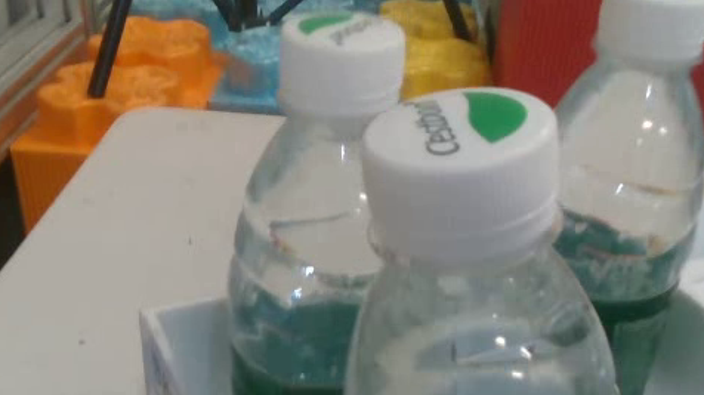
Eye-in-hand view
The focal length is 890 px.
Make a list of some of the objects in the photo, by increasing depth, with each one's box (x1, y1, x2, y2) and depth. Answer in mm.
orange toy block: [10, 62, 182, 231]; 795 mm
orange toy block: [87, 16, 223, 108]; 934 mm

